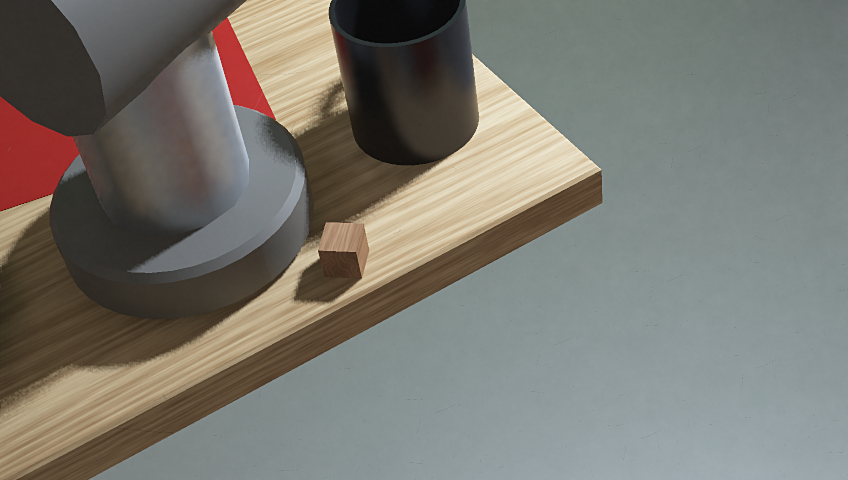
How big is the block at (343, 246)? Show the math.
Real size ~ 2.8 cm
Endpoints: (342, 277), (344, 223)
Size in pixels = sqrt((344 - 342)**2 + (277 - 223)**2) = 54 px
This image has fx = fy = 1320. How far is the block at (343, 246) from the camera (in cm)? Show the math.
Depth = focal length * real size / size in pixels = 1320 * 2.8 / 54 = 68.4 cm
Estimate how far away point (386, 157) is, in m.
0.74
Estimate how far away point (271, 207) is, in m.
0.68
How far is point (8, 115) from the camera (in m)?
0.82
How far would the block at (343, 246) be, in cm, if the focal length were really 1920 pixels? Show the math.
Depth = focal length * real size / size in pixels = 1920 * 2.8 / 54 = 99.6 cm
